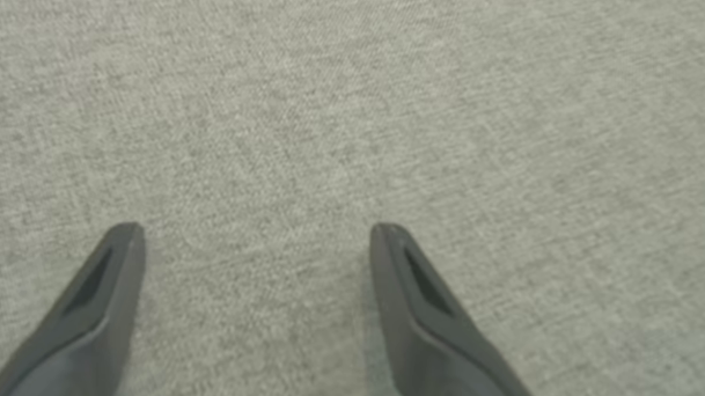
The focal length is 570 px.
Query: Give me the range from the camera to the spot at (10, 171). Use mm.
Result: 98
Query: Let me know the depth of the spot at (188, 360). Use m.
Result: 0.089
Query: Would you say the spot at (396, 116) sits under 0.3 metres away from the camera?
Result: yes
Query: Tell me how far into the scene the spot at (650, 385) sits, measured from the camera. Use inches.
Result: 4.4
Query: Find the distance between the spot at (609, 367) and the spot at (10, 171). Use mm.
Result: 117
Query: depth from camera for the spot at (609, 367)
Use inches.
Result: 4.4
